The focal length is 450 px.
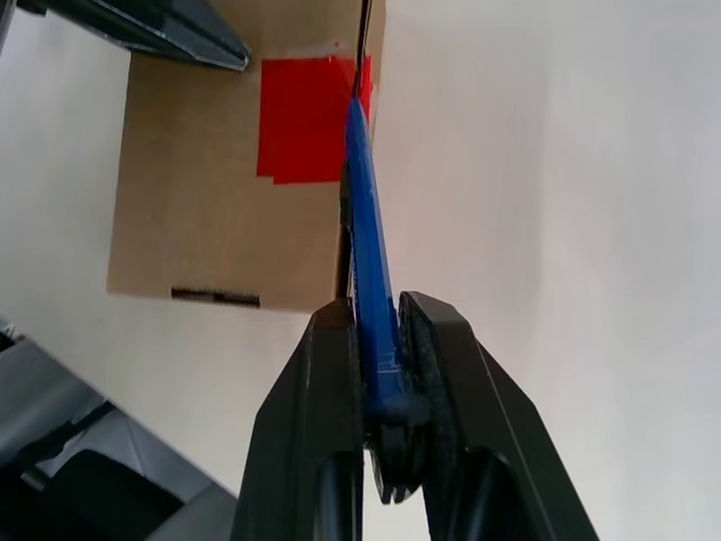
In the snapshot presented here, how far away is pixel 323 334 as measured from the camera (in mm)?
75

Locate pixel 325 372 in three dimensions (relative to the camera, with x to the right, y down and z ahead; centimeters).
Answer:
(-0.4, 1.6, 6.7)

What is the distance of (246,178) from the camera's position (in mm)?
159

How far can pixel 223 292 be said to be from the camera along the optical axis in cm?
15.7

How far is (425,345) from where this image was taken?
0.07 m

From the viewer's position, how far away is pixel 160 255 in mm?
161

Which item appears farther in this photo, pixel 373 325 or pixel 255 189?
pixel 255 189

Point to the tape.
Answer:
(301, 118)

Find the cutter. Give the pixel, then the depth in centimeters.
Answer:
(367, 237), 9.5 centimeters

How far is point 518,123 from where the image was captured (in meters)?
0.22

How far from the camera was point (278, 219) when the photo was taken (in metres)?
0.16

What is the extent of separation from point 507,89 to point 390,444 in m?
0.21

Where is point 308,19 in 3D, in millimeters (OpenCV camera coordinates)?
(-15, -90, 160)

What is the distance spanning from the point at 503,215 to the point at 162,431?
210mm

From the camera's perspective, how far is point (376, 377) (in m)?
0.07

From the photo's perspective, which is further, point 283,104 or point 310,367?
point 283,104

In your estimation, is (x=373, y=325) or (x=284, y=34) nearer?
(x=373, y=325)

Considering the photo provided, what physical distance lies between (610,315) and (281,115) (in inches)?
6.96

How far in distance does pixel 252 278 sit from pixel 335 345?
90mm
